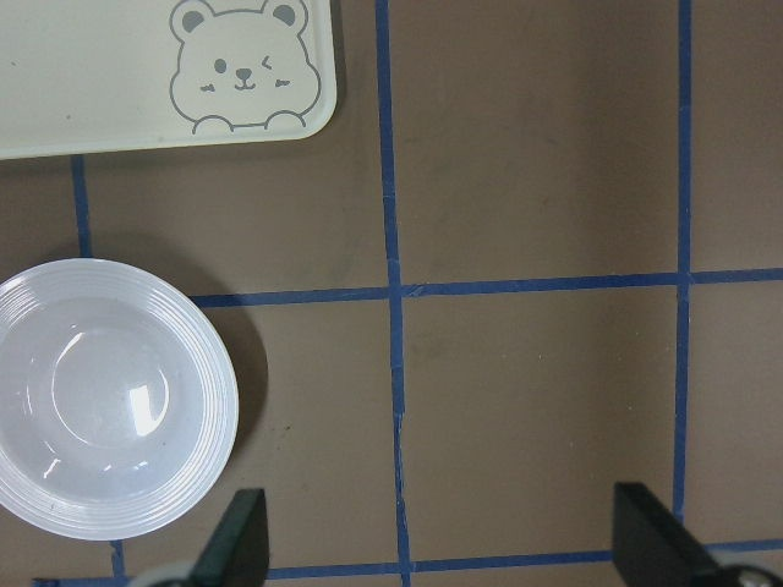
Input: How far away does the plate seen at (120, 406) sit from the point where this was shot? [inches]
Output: 18.4 inches
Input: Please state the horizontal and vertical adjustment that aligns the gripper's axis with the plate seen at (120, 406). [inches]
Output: 9.4 inches left; 2.7 inches down
